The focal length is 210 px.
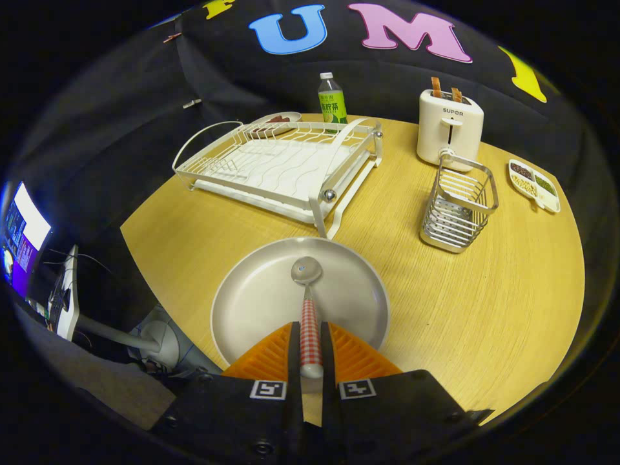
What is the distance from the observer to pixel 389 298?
0.701 feet

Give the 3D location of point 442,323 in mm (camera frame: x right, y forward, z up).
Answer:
(143, 176, -111)

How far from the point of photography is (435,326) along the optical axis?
0.176m

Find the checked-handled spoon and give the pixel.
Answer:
(307,303)

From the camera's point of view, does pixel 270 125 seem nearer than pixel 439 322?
No

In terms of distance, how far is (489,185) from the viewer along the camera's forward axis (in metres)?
0.290

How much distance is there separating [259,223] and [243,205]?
68 millimetres

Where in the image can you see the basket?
(459, 206)

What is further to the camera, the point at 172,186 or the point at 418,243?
the point at 172,186

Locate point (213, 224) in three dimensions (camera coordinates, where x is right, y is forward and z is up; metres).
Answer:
(-0.177, 0.361, 0.018)

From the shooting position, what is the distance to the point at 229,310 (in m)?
0.233

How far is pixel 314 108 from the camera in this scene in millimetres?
695

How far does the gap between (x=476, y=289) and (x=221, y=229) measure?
396 mm

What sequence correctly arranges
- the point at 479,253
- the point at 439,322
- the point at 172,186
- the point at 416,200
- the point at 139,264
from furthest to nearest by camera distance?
the point at 172,186, the point at 139,264, the point at 416,200, the point at 479,253, the point at 439,322

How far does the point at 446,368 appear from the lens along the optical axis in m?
0.138

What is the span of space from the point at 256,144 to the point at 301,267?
446mm

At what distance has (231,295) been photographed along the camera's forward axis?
24.4 centimetres

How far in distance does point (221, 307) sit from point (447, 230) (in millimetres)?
306

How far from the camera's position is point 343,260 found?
24.9 cm
